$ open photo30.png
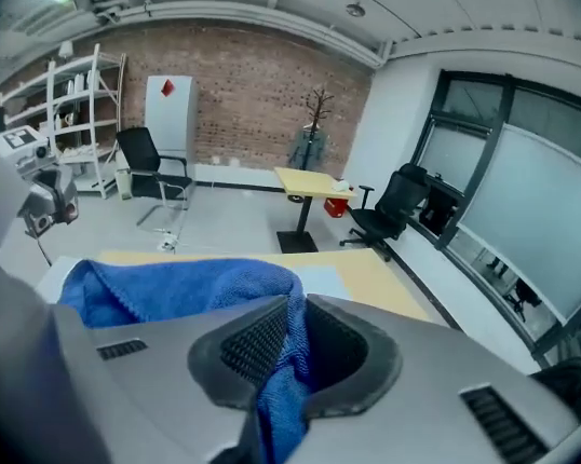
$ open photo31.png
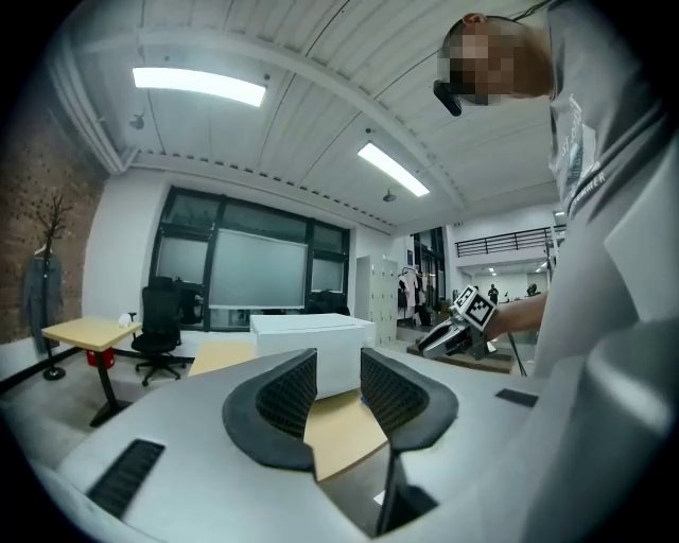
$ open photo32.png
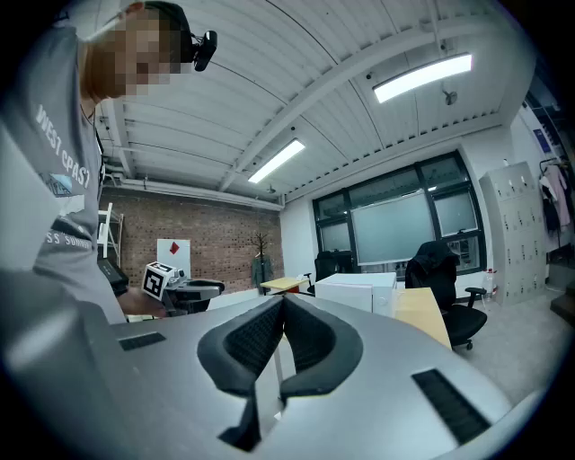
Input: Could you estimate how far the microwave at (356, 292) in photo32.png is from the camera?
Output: About 0.63m.
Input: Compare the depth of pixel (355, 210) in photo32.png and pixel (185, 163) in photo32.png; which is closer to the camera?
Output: Pixel (185, 163) in photo32.png.
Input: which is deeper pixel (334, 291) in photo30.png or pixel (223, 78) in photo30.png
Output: Pixel (223, 78) in photo30.png.
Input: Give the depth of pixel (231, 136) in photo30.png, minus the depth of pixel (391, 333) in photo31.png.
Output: -1.05m.
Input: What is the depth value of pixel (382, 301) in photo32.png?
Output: About 0.53m.
